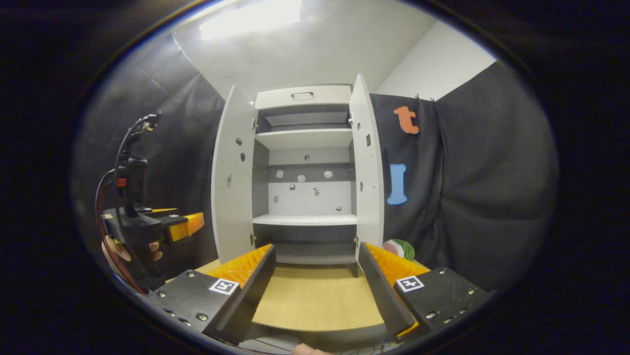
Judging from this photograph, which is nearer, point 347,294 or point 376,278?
point 376,278

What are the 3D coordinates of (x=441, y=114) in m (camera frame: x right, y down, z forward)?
(1.005, -0.606, 0.855)

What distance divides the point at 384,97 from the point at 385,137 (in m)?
0.424

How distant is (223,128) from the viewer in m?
0.337

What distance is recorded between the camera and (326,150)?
28.74 inches

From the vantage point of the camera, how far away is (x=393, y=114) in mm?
997

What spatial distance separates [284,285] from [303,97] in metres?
0.921

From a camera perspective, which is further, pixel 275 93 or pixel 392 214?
pixel 392 214

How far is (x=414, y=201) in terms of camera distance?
971mm

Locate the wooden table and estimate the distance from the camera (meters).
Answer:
(315, 301), 0.442 meters

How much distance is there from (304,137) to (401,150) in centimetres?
75.7

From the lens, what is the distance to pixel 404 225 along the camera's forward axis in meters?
0.992

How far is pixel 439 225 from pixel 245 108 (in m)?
1.461

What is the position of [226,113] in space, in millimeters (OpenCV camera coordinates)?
(-238, -205, 333)

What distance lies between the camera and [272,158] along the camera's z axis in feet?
2.449

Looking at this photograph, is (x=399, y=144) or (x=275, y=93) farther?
(x=399, y=144)

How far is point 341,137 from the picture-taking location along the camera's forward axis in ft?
2.041

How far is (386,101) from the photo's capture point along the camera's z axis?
1.014 metres

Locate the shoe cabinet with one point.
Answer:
(305, 177)
